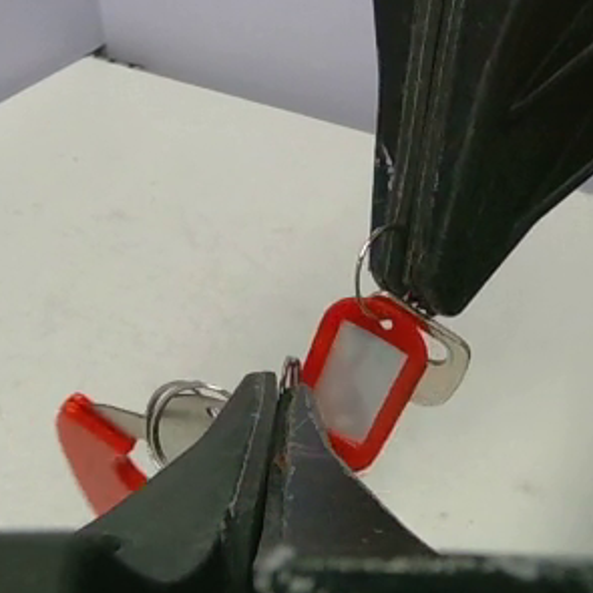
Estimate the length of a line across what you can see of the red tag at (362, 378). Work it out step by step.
Physical span ≈ 2.2 cm
Endpoints: (311, 348), (404, 403)
Apparent span = √((404 − 311)² + (403 − 348)²) = 108 px
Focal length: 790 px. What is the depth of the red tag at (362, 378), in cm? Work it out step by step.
Distance = focal length × physical span ÷ apparent span = 790 × 2.2 ÷ 108 = 16.1 cm
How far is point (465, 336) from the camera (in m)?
0.567
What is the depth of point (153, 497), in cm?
8.9
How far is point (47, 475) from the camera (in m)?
0.476
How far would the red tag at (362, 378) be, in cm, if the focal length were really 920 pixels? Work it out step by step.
Distance = focal length × physical span ÷ apparent span = 920 × 2.2 ÷ 108 = 18.7 cm
